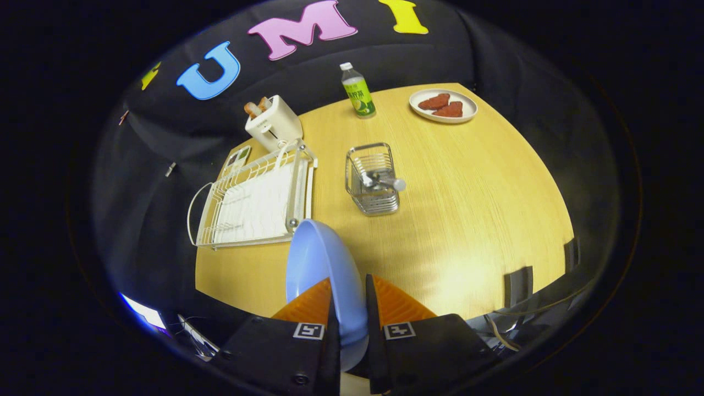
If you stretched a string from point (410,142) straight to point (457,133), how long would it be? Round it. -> Estimated: 12 centimetres.
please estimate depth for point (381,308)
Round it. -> The depth is 9 centimetres.
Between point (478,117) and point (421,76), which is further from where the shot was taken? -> That's point (421,76).
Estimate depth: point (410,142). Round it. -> Around 37 centimetres.
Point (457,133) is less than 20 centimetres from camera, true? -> No.
